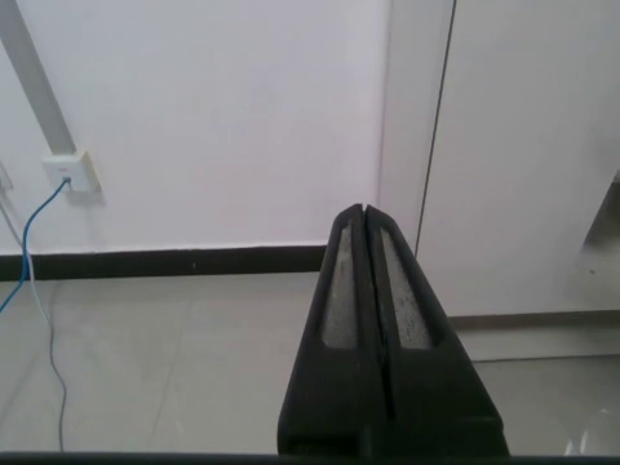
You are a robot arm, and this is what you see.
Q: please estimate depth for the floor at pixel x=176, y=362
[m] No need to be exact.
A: 0.79
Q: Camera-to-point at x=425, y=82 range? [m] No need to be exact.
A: 0.43
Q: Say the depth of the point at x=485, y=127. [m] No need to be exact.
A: 0.47
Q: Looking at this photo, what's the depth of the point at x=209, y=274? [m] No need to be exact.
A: 0.92
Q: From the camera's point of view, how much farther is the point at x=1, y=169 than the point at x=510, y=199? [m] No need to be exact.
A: 0.25
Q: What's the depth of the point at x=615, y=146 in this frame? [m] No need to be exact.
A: 0.49
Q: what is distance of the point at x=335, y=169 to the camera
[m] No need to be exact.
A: 0.80
